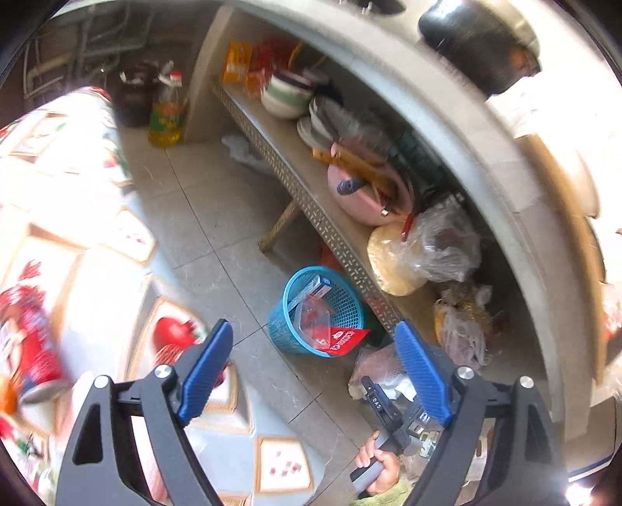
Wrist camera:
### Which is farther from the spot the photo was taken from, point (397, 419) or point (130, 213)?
point (397, 419)

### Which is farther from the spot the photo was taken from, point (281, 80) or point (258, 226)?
point (258, 226)

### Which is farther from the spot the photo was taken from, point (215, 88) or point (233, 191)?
point (233, 191)

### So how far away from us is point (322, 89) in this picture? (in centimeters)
77.0 centimeters

